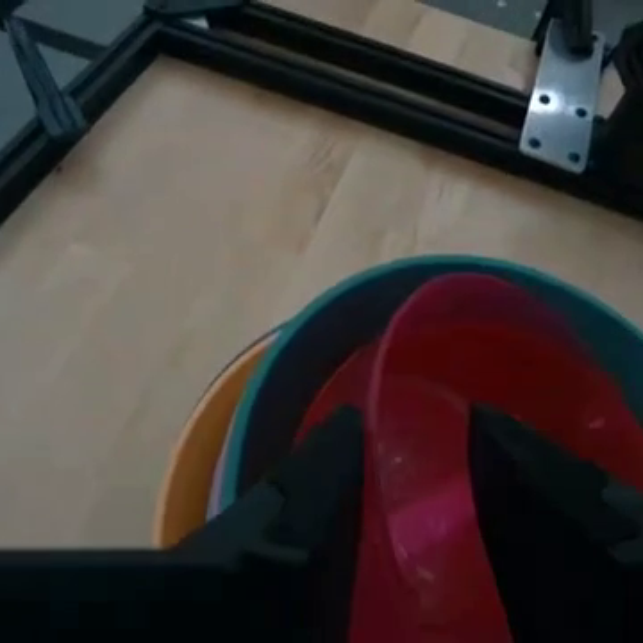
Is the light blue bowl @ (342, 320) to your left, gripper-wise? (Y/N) Y
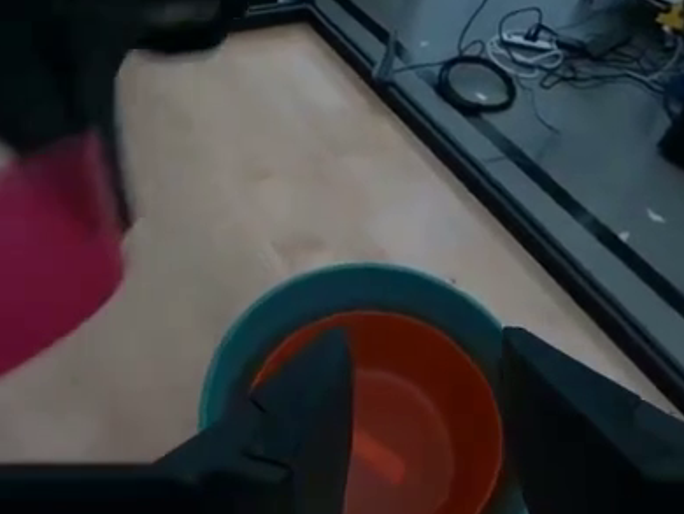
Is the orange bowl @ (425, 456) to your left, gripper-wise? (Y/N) N
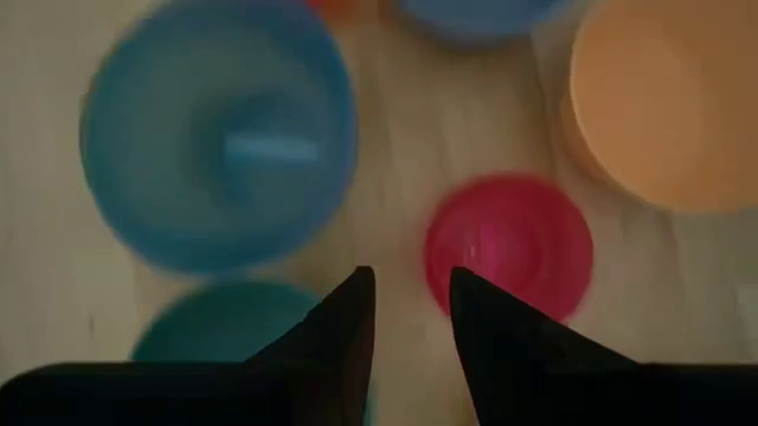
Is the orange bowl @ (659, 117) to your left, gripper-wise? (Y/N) N
